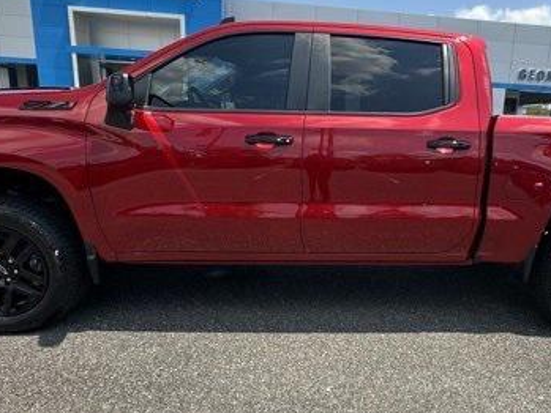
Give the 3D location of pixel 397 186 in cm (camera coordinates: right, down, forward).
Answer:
(77, -13, 296)

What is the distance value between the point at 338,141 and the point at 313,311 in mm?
1292

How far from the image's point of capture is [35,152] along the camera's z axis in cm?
315

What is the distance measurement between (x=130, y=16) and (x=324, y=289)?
75.3ft

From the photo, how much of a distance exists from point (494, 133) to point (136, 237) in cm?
236

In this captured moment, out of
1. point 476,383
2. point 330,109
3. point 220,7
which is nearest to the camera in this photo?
point 476,383

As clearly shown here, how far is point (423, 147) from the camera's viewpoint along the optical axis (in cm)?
290

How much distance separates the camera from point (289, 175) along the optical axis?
3018mm

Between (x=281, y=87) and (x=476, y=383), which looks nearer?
(x=476, y=383)

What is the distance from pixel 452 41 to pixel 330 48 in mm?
840

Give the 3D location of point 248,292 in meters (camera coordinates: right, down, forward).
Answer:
(-0.18, 0.67, 3.86)

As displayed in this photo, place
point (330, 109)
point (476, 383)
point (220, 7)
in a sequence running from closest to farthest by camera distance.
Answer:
point (476, 383)
point (330, 109)
point (220, 7)

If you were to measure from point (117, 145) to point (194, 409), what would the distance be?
1597mm

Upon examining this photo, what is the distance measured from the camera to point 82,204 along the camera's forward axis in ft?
10.5

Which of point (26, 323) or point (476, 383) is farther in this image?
point (26, 323)

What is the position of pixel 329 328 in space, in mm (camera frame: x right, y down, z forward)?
(377, 823, 3245)

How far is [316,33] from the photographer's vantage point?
314 centimetres

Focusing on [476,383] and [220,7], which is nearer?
[476,383]

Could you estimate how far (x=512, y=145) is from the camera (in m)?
2.86

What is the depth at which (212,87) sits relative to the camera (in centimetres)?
315

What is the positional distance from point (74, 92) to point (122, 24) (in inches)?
922

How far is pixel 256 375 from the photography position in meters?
2.72

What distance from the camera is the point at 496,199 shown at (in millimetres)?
2937
